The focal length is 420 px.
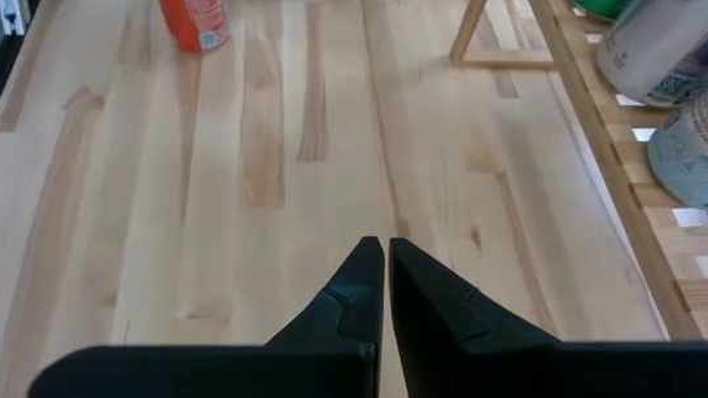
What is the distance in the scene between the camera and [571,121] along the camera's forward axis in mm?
462

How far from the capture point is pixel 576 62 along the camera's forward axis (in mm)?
268

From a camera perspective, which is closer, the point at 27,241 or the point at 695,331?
the point at 695,331

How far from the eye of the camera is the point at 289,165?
40.1cm

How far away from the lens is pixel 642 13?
0.727 ft

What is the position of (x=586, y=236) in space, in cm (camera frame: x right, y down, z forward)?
(22.0, 3.5, 39.7)

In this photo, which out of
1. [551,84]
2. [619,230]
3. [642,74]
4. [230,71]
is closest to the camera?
[642,74]

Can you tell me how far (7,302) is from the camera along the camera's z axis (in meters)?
0.319

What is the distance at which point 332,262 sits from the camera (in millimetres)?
360

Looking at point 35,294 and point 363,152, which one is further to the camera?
point 363,152

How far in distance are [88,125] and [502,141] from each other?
0.411 m

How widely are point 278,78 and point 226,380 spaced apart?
1.458ft

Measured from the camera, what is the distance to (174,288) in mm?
337

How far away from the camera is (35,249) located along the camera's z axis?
0.340 m

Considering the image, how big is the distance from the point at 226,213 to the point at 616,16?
0.331 meters

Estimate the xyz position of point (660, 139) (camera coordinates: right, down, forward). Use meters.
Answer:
(0.163, -0.032, 0.221)

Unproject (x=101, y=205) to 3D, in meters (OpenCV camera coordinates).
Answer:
(-0.219, 0.006, 0.363)

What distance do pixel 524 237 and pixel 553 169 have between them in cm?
9.0

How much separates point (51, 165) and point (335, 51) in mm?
304

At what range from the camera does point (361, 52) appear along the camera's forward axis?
0.478 meters

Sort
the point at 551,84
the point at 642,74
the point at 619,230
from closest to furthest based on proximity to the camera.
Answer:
the point at 642,74, the point at 619,230, the point at 551,84

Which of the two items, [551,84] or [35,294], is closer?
[35,294]

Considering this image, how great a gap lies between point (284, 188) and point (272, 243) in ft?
0.177
